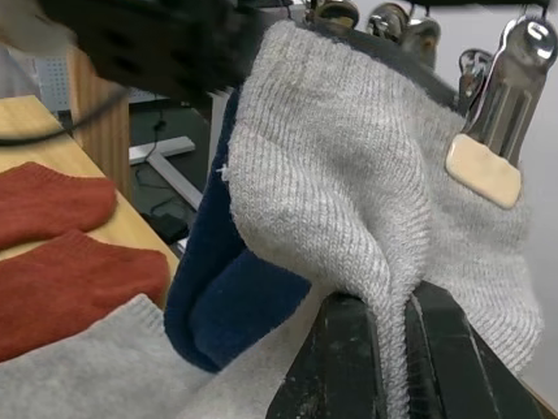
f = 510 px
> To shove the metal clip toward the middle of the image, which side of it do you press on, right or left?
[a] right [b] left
a
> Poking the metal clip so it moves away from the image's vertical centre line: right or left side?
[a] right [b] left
b
